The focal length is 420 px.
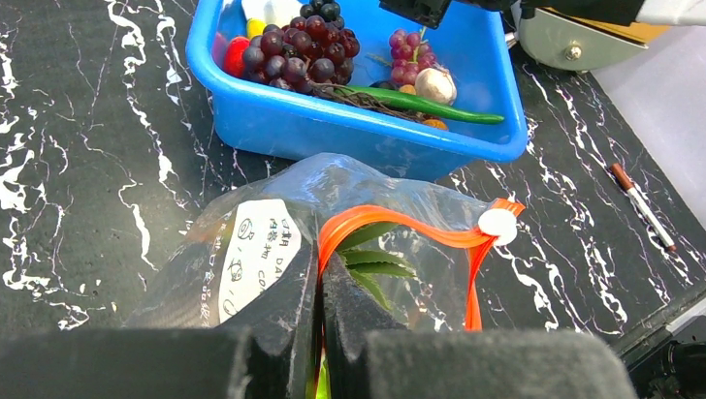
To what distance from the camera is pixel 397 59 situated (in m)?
0.531

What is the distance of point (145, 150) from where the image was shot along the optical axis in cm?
38.4

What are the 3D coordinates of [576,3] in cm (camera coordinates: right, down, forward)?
(14.2, -12.5, 27.6)

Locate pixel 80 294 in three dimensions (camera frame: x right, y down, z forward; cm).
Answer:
(-21.5, 7.5, 31.3)

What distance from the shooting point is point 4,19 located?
383mm

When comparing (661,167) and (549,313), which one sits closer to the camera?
(549,313)

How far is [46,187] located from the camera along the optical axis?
1.102 feet

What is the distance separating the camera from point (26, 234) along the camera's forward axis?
0.316 m

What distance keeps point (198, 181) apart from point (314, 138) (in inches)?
4.70

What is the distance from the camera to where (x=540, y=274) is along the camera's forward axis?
1.659 feet

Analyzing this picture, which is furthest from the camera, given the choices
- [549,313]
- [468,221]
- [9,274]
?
[549,313]

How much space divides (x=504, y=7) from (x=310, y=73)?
166mm

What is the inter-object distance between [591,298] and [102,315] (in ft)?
1.729

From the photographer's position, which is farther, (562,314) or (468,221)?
(562,314)

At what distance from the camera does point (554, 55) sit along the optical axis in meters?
0.651

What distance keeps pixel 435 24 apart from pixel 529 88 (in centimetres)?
28.9

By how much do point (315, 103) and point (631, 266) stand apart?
498 millimetres

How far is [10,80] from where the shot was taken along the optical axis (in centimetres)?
36.1

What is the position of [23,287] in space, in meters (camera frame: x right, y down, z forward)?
(-0.252, 0.067, 0.300)

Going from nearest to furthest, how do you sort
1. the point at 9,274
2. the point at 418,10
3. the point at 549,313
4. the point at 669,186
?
1. the point at 9,274
2. the point at 418,10
3. the point at 549,313
4. the point at 669,186

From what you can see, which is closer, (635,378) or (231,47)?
(231,47)

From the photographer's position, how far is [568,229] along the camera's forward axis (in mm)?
558

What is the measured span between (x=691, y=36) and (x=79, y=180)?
840 mm
